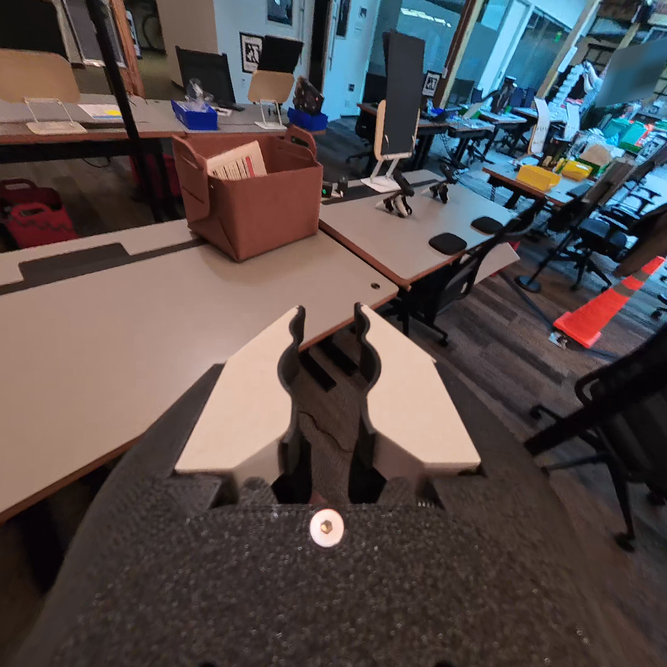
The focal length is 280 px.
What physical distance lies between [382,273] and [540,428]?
140.3cm

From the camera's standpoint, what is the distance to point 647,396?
593mm

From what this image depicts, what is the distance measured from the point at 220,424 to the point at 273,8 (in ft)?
20.646

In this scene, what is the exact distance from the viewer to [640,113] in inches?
172.83

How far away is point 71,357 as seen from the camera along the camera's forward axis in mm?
638

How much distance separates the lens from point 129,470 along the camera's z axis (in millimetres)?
62

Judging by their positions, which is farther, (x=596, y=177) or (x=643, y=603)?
(x=596, y=177)

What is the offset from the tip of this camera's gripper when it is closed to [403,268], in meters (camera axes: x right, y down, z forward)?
(0.262, -0.229, 0.899)

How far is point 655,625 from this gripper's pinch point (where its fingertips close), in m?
1.972

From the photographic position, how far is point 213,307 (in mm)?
812

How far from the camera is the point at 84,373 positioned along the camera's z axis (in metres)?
0.620

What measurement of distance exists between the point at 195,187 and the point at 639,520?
2.405 m

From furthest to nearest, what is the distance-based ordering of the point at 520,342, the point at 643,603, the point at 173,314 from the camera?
the point at 520,342 → the point at 643,603 → the point at 173,314

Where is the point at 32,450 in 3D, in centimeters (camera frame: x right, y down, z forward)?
(-54.7, 21.2, 50.9)

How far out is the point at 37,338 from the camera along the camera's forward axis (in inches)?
25.78

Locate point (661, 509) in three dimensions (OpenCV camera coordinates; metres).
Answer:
(1.671, 0.898, 1.425)

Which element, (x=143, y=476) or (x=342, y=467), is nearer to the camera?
(x=143, y=476)

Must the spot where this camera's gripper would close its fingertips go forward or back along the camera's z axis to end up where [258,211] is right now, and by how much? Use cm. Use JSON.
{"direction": "forward", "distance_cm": 73.2}

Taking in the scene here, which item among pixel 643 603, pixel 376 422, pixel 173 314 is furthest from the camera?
pixel 643 603

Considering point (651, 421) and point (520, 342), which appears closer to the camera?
point (651, 421)

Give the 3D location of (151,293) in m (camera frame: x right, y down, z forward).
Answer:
(-0.525, -0.115, 0.809)

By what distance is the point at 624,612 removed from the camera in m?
1.117

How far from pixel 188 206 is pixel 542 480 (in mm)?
1119

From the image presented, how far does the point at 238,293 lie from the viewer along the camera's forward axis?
869mm

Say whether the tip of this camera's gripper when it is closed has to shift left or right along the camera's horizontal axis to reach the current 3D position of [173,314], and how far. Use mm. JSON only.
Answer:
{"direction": "left", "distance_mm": 441}

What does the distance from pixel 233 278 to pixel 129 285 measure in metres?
0.289
